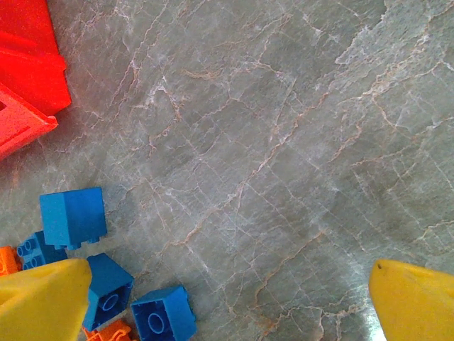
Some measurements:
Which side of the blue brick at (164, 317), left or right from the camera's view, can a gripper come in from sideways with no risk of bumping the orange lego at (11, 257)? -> right
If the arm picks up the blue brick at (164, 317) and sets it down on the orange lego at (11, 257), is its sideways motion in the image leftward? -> yes
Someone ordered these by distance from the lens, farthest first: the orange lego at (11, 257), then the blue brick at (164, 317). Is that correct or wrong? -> correct
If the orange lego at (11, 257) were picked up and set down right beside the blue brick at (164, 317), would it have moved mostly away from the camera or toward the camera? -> toward the camera
